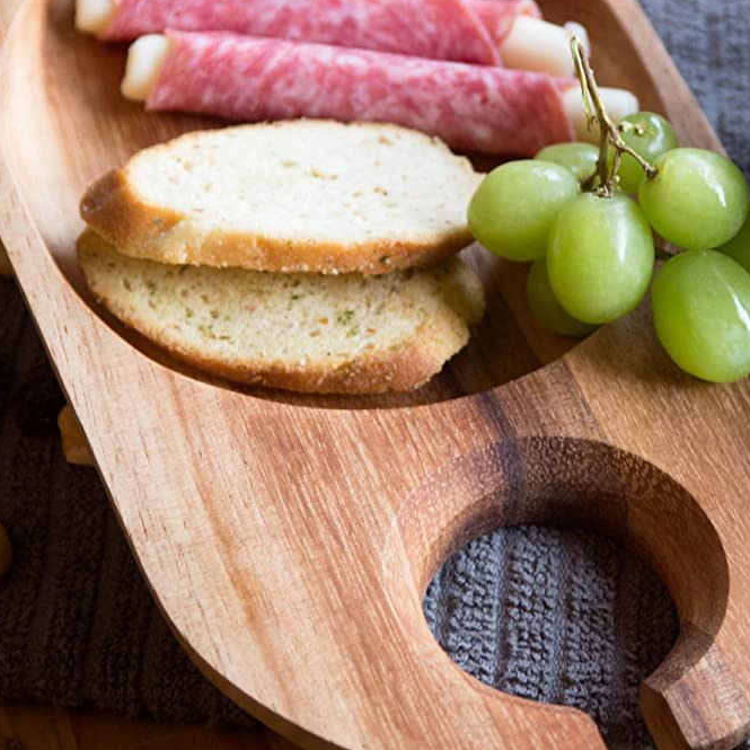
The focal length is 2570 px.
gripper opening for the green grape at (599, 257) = 2.0 cm
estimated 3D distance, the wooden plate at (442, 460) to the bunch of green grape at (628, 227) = 5.7 cm
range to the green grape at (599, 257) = 48.4 cm
